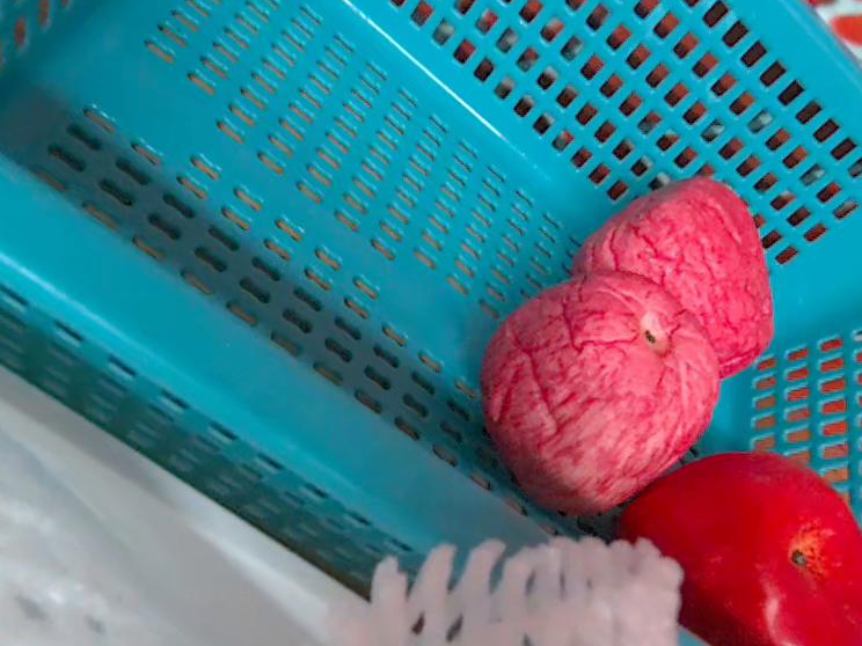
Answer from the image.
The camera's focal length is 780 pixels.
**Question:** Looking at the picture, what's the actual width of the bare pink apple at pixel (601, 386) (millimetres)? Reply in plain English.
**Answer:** Somewhere near 70mm.

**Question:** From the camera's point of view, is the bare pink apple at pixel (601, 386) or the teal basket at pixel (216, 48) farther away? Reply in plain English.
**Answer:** The teal basket, I'd say.

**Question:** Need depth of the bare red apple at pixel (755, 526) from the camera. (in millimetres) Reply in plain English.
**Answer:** Approximately 225mm.

